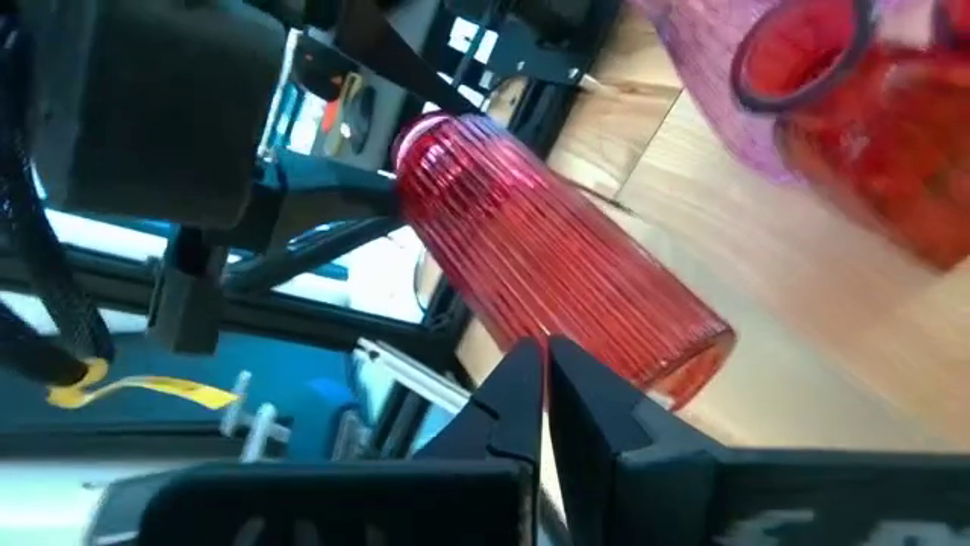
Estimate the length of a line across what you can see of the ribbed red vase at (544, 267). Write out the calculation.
Physical size ≈ 5.3 cm
Edge pixels: (489, 331), (597, 208)
Apparent size = √((597 - 489)² + (331 - 208)²) = 164 px
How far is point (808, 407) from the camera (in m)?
0.244
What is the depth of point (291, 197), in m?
0.163
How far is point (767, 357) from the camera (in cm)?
26.7
